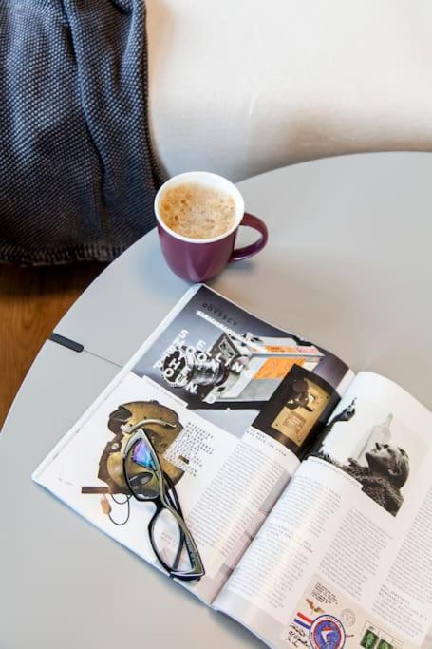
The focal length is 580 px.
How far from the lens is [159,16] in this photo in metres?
0.91

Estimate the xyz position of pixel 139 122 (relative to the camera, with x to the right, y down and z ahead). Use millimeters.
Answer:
(-117, -307, 878)

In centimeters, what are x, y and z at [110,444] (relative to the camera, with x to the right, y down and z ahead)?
(-11, 12, 59)

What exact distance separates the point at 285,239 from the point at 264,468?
30 centimetres

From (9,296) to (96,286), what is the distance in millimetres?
593

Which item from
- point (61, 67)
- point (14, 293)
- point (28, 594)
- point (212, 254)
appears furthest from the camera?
point (14, 293)

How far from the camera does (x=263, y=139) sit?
90cm

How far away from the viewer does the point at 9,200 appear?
0.98 metres

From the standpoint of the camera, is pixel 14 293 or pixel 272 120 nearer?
pixel 272 120

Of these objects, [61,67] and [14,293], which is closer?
[61,67]

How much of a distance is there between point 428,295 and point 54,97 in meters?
0.61

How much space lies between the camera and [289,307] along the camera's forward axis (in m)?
0.70

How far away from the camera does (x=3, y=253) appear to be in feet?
3.60

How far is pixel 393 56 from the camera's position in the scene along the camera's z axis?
89cm

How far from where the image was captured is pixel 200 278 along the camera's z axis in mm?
692

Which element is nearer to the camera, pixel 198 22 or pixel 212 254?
pixel 212 254

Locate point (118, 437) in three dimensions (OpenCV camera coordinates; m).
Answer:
(-0.10, 0.12, 0.60)

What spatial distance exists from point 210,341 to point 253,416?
103mm

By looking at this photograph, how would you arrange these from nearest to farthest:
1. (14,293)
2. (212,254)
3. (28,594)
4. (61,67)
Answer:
(28,594) → (212,254) → (61,67) → (14,293)

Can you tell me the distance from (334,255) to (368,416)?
0.23 meters

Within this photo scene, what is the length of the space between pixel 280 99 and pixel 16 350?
70cm

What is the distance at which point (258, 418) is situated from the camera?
616 millimetres

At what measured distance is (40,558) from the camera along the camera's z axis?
54 cm
